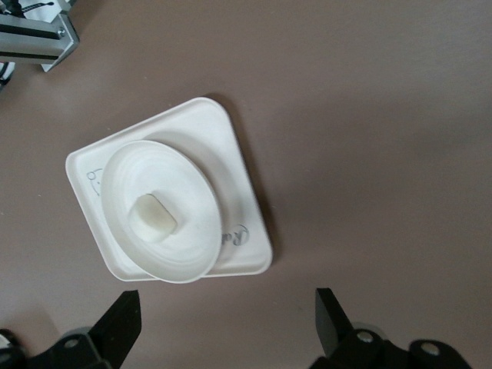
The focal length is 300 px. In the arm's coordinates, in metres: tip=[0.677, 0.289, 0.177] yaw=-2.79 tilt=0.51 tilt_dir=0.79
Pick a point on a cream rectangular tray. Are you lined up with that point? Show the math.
Cream rectangular tray: pixel (223, 147)
Going straight down, the gripper lands at: (311, 193)
Offset right in the image ≈ -0.105 m
Offset up in the image ≈ 0.043 m
Image right, in the arm's axes = (cos(yaw), sin(yaw)) = (cos(-2.79), sin(-2.79)) = (-0.939, -0.344)
Image up, in the arm's axes = (-sin(yaw), cos(yaw)) = (0.344, -0.939)
Move = offset right × image right + offset up × image up = -0.105 × (-0.939, -0.344) + 0.043 × (0.344, -0.939) = (0.113, -0.004) m
New position = tip + move = (0.677, 0.289) + (0.113, -0.004) = (0.790, 0.285) m
Length of the move = √(0.113² + (-0.004)²) = 0.113 m
Lined up (within 0.02 m)? 0.113 ≥ 0.02, so no
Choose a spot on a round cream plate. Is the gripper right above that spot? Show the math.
Round cream plate: pixel (192, 231)
Going straight down, the gripper lands at: (311, 193)
Offset right in the image ≈ -0.158 m
Offset up in the image ≈ -0.075 m
Image right, in the arm's axes = (cos(yaw), sin(yaw)) = (cos(-2.79), sin(-2.79)) = (-0.939, -0.344)
Image up, in the arm's axes = (-sin(yaw), cos(yaw)) = (0.344, -0.939)
Move = offset right × image right + offset up × image up = -0.158 × (-0.939, -0.344) + (-0.075) × (0.344, -0.939) = (0.123, 0.125) m
New position = tip + move = (0.677, 0.289) + (0.123, 0.125) = (0.800, 0.414) m
Length of the move = √(0.123² + 0.125²) = 0.175 m
Lined up (within 0.02 m)? 0.175 ≥ 0.02, so no
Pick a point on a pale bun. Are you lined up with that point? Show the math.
Pale bun: pixel (154, 215)
Going straight down, the gripper lands at: (311, 193)
Offset right in the image ≈ -0.212 m
Offset up in the image ≈ -0.059 m
Image right, in the arm's axes = (cos(yaw), sin(yaw)) = (cos(-2.79), sin(-2.79)) = (-0.939, -0.344)
Image up, in the arm's axes = (-sin(yaw), cos(yaw)) = (0.344, -0.939)
Move = offset right × image right + offset up × image up = -0.212 × (-0.939, -0.344) + (-0.059) × (0.344, -0.939) = (0.179, 0.128) m
New position = tip + move = (0.677, 0.289) + (0.179, 0.128) = (0.856, 0.417) m
Length of the move = √(0.179² + 0.128²) = 0.220 m
Lined up (within 0.02 m)? 0.220 ≥ 0.02, so no
